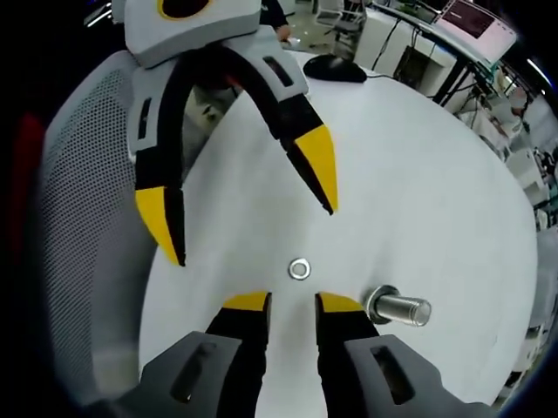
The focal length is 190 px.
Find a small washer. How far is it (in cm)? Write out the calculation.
Position in the image: (299, 267)
Edge pixels: (294, 259), (304, 279)
Size in pixels = √((304 − 294)² + (279 − 259)²) = 22 px
Physical size ≈ 1.9 cm
Depth = focal length × physical size / size in pixels = 190 × 1.9 / 22 = 16.4 cm
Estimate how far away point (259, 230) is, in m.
0.167
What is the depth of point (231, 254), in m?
0.159
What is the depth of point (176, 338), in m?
0.130
